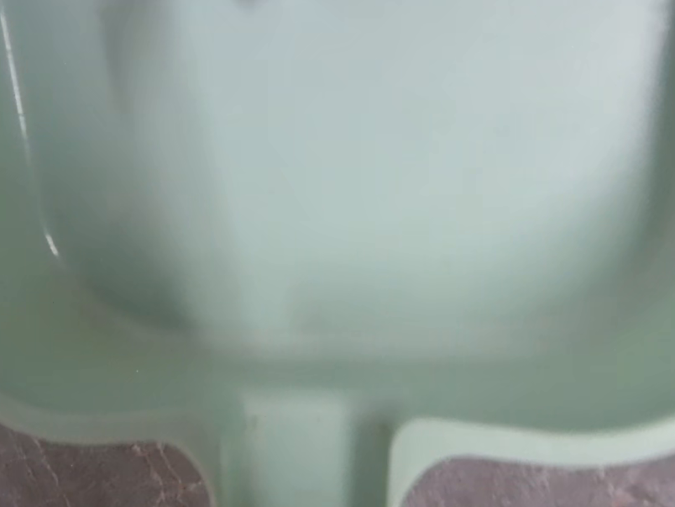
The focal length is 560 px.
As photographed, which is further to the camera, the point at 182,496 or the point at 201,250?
the point at 182,496

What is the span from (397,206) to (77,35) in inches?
2.80

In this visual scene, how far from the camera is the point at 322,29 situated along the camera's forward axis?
10.3 cm

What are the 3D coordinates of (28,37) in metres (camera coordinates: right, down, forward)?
(-0.063, -0.041, 0.109)

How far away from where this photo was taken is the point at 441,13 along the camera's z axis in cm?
10.0

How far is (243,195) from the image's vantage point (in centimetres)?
11.0

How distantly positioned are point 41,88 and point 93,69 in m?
0.012

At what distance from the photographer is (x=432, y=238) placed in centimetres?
10.6

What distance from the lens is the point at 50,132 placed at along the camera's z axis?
112mm

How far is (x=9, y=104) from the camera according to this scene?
0.110 m

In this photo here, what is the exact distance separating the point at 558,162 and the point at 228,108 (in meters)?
0.062

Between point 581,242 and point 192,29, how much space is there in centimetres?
8.1

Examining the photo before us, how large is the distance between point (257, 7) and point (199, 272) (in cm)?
4.9

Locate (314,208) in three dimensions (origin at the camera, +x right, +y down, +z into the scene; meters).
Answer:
(-0.005, -0.008, 0.108)

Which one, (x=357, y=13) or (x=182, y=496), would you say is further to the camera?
(x=182, y=496)

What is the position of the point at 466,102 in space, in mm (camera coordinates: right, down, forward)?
(23, -26, 102)

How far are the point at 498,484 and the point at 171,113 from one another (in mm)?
116

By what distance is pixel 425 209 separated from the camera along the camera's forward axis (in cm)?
10.5

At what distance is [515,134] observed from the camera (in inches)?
3.99

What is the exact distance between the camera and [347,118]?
105 millimetres

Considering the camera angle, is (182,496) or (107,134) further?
(182,496)
